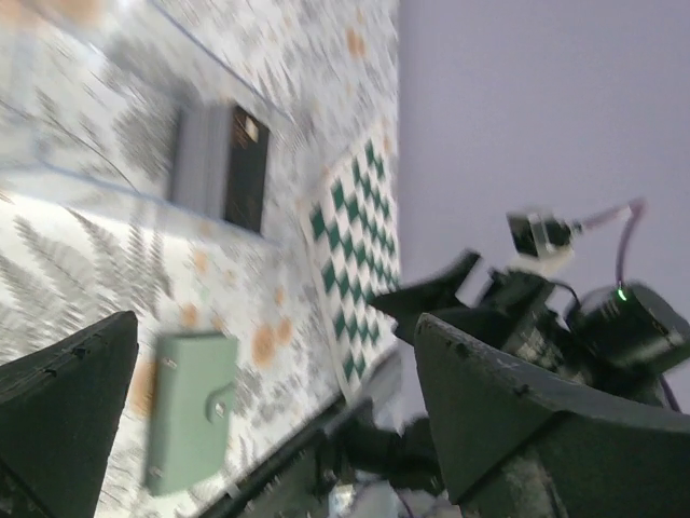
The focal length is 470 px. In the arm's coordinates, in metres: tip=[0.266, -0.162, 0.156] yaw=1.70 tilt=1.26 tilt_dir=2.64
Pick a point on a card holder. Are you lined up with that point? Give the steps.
Card holder: pixel (197, 356)
Going straight down, the gripper lands at: (2, 302)
Gap right in the image: about 0.135 m
Gap up in the image: about -0.047 m
Image right, in the arm's axes = (cos(yaw), sin(yaw)) = (cos(1.70), sin(1.70)) = (-0.129, 0.992)
Image up, in the arm's axes = (-sin(yaw), cos(yaw)) = (-0.992, -0.129)
Move = gap right * image right + gap up * image up = 0.135 * (-0.129, 0.992) + (-0.047) * (-0.992, -0.129) = (0.029, 0.140) m
Target = tip + move = (0.266, -0.162) + (0.029, 0.140) = (0.295, -0.022) m
Length of the move = sqrt(0.029^2 + 0.140^2) = 0.143 m
Lined up (within 0.02 m)? 0.143 >= 0.02, so no
